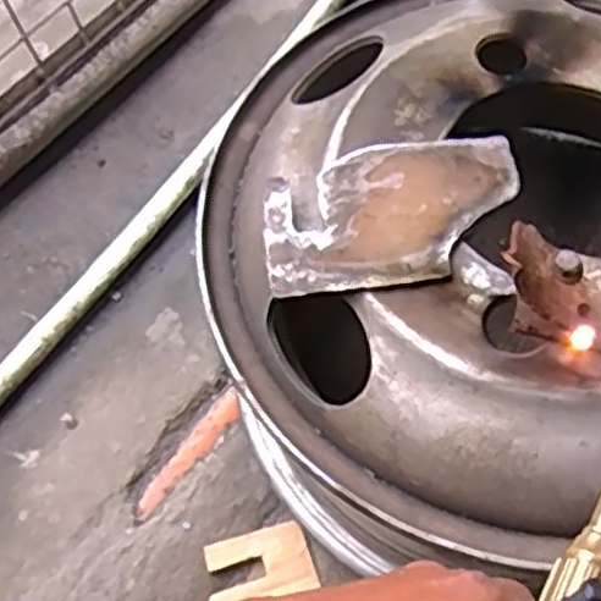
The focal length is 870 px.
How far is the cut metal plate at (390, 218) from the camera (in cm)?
49.3
